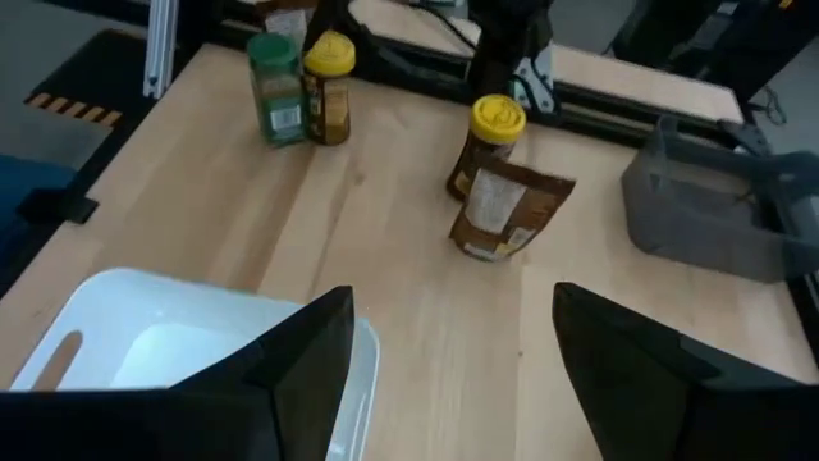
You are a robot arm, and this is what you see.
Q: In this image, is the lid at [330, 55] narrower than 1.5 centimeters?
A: nope
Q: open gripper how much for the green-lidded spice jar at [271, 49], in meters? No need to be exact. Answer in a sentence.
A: The true width of the green-lidded spice jar at [271, 49] is 0.04 meters.
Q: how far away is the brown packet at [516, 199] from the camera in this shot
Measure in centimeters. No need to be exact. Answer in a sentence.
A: Measured from the camera, the brown packet at [516, 199] is 33 centimeters away.
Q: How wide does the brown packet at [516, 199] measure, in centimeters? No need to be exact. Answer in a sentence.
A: The width of the brown packet at [516, 199] is 7 centimeters.
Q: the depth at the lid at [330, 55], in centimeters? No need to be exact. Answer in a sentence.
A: From the lens, the lid at [330, 55] is about 37 centimeters away.
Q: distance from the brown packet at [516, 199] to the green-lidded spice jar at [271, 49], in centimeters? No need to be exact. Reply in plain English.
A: Straight-line distance, the brown packet at [516, 199] to the green-lidded spice jar at [271, 49]: 25 centimeters.
